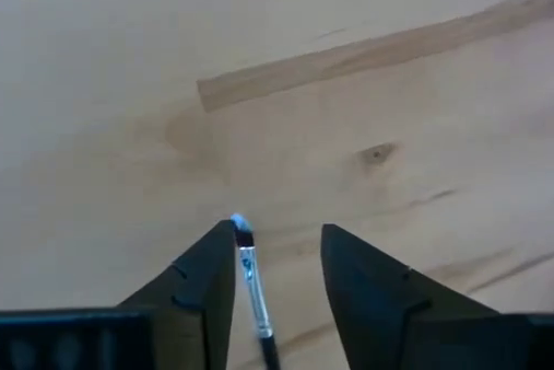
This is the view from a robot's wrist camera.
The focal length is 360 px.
[request] Gripper pointing at the brush at <261, 322> with under 2 centimetres of offset from its axis?
[reply] No.
[request] Compute the distance along the gripper's forward axis from the finger tips to the brush at <261, 322>. In centimeters, please. Round it.
[reply] Approx. 2 centimetres.
[request] how much do we translate the arm in the plane normal to the approach direction to target the silver ferrule at <246, 251>
In centimeters, please. Round it.
[reply] Shift 1 centimetre left and 2 centimetres down.
